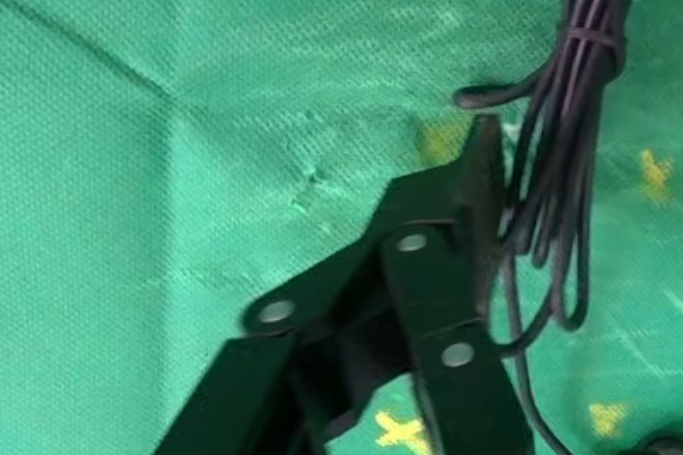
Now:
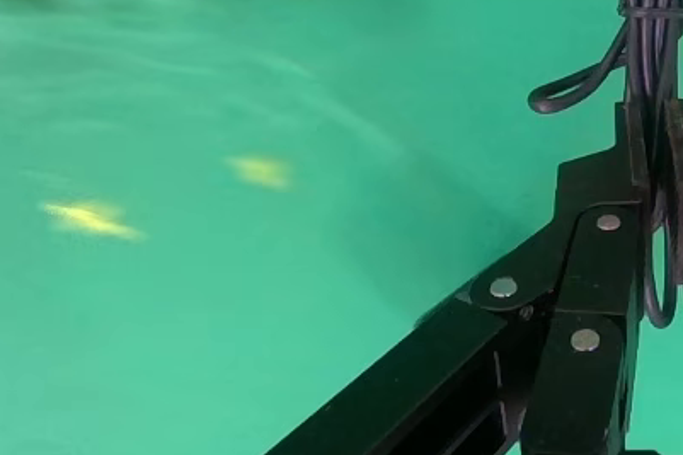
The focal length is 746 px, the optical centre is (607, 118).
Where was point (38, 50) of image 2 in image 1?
hidden
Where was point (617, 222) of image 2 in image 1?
on the gripper
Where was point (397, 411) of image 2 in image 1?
on the gripper
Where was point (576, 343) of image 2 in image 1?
on the gripper
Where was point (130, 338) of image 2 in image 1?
out of view
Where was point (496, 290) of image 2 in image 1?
on the gripper
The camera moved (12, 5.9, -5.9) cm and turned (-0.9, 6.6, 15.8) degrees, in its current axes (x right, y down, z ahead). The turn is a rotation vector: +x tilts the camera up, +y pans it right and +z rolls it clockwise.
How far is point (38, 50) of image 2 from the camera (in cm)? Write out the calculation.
Match in image 1: hidden, so can't triangulate
Depth ~ 22.5 cm
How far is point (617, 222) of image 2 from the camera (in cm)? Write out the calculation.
Match in image 1: it moves with the camera, so can't triangulate
Depth ~ 11.6 cm
